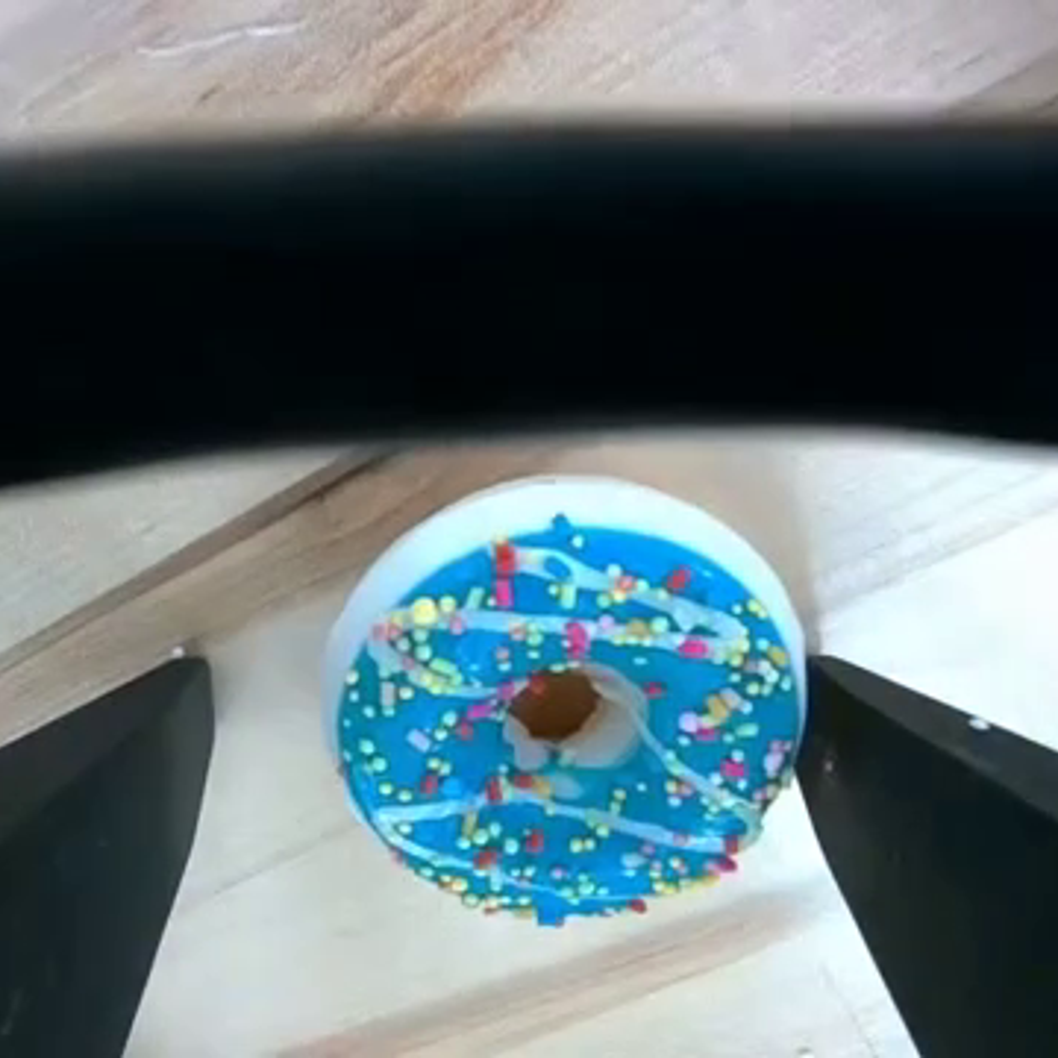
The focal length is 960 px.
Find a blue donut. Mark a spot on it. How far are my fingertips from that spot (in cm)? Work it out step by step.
Where the fingertips would meet: pixel (509, 706), depth ≈ 11.0 cm
Blue donut: pixel (595, 821), depth ≈ 10.4 cm
Ahead = object depth - fingertip depth = 10.4 - 11.0 = -0.6 cm
Right of the fingertips ≈ 0.9 cm
Down from the fingertips ≈ 1.2 cm
Distance = √(ahead² + right² + down²) = √((-0.6)² + 0.9² + 1.2²) = 1.6 cm
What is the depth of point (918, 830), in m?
0.082
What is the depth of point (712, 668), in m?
0.096
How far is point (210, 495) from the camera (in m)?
0.109
